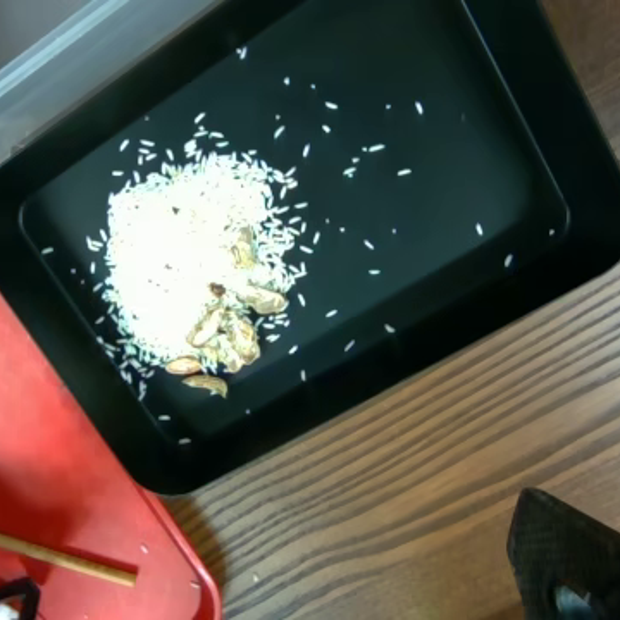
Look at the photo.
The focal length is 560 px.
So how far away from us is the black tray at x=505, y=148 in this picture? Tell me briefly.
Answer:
It's roughly 273 mm from the lens.
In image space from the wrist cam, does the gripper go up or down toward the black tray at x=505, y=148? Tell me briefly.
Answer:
It has to go up to point at the black tray at x=505, y=148.
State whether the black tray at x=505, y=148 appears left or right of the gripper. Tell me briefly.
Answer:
Looks like right.
